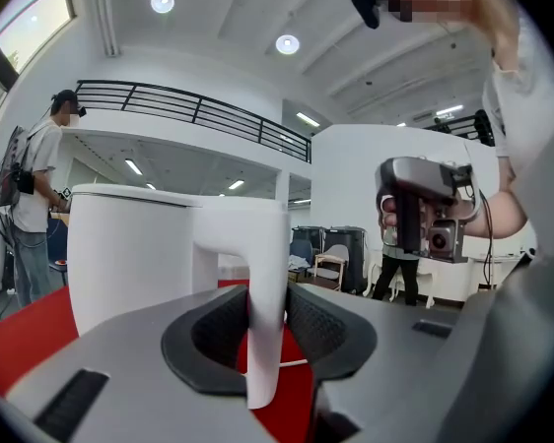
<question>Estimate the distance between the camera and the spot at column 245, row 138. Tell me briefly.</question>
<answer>Its depth is about 3.28 meters.</answer>
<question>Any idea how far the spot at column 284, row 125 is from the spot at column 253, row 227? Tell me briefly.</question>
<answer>Just about 5.15 meters.</answer>
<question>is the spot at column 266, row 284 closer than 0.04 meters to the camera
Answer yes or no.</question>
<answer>no</answer>
